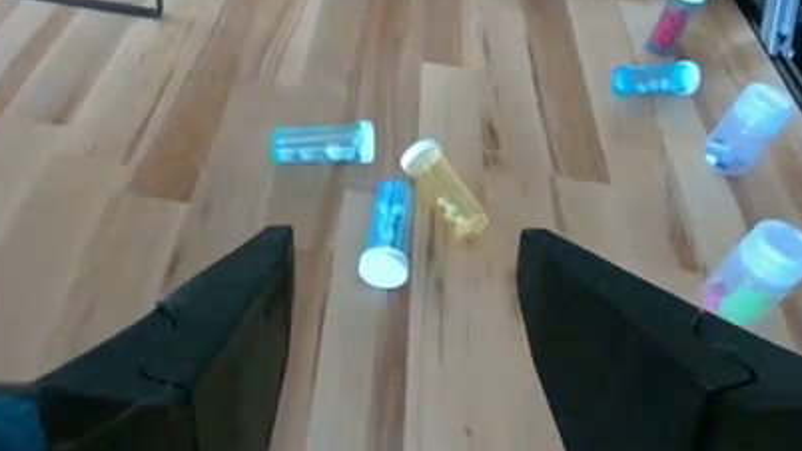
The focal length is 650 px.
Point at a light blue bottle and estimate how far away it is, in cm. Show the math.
Location: (641, 80)
Edge pixels: (613, 77), (699, 77)
Size in pixels = 699 - 613 = 86 px
Actual size ≈ 6.8 cm
Distance = focal length * actual size / size in pixels = 650 * 6.8 / 86 = 51.4 cm
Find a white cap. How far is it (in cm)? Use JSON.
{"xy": [779, 250], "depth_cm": 32.7}
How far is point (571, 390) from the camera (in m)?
0.087
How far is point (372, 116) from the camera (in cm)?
45.0
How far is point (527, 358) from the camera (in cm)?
33.5
